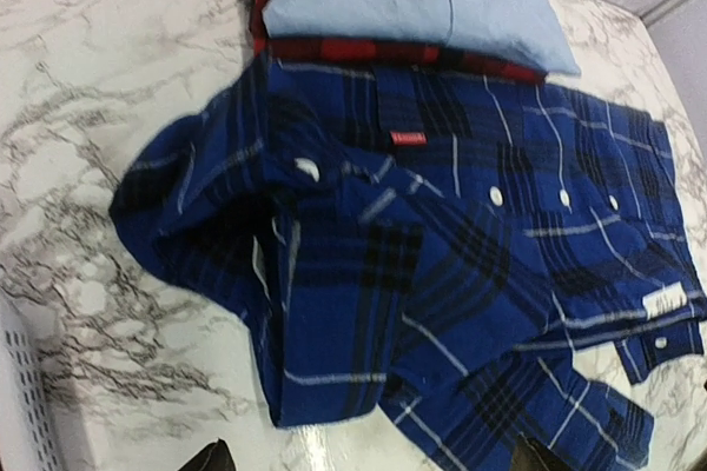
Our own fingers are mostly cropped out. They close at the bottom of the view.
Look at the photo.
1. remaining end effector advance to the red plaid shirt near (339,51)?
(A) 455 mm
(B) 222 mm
(B)
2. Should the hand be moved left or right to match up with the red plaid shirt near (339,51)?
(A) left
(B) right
(A)
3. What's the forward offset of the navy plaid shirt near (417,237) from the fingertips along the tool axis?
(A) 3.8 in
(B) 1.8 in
(A)
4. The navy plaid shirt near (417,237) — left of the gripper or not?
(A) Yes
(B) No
(B)
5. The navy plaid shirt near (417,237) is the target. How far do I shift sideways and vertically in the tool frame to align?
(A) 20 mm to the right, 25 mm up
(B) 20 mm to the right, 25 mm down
(A)
